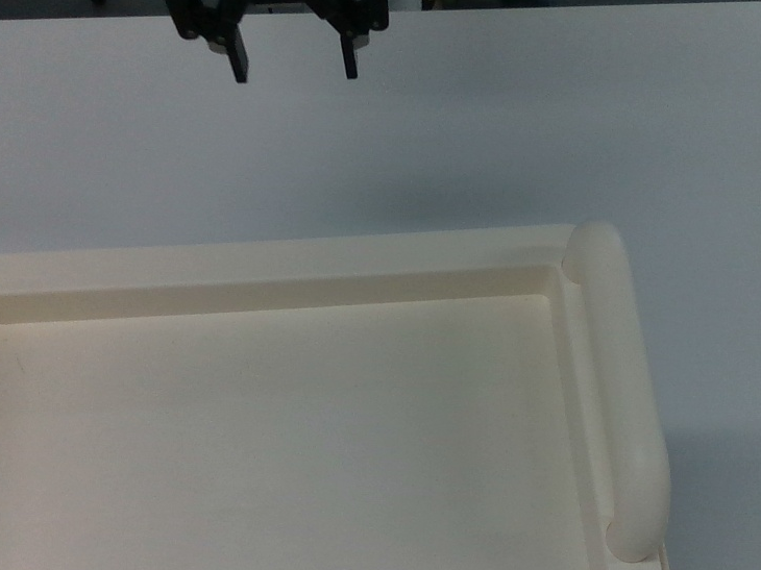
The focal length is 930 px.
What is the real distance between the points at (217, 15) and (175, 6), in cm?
2.6
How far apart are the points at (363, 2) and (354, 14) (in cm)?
1.0
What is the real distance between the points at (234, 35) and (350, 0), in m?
0.082
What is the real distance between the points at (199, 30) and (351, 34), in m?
0.100
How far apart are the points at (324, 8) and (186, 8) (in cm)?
8.8
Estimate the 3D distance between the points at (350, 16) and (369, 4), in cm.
2.2
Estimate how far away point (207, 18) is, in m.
0.604
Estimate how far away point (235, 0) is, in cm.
57.4
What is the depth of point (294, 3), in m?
0.587
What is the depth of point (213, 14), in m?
0.607
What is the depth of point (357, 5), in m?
0.604
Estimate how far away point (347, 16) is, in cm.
59.5
